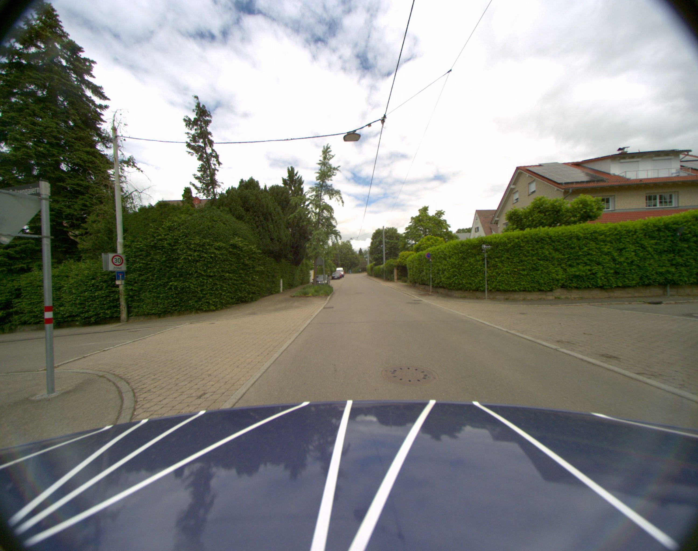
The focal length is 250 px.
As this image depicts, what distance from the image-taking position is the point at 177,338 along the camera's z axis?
8.14m

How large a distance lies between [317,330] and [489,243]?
9935 mm

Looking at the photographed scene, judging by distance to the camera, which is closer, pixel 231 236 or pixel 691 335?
pixel 691 335

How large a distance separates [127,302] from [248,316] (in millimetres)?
6086

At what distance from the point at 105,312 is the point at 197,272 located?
456 cm

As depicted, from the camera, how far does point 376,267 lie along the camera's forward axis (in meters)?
52.7

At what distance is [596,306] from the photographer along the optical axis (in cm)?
966

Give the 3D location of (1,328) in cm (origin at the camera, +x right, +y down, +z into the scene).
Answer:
(-1744, 251, 1225)

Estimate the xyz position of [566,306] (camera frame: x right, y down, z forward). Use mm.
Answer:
(8913, 1183, 10126)

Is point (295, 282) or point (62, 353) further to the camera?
point (295, 282)

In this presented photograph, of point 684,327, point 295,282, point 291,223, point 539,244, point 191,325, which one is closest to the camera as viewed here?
point 684,327

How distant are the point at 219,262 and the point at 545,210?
55.9 ft

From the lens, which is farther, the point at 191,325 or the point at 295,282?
the point at 295,282

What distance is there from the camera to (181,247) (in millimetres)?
12200

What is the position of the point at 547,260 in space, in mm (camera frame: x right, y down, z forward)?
(9169, -809, 11414)

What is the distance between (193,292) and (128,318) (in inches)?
136

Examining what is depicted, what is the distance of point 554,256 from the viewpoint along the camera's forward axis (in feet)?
37.0

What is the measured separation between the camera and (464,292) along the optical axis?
45.5 ft

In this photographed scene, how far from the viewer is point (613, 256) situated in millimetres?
10919

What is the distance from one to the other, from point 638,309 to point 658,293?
13.8 feet

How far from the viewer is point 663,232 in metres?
10.6

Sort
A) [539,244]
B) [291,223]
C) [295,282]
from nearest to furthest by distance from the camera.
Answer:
[539,244], [291,223], [295,282]

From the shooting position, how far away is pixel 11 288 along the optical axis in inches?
469
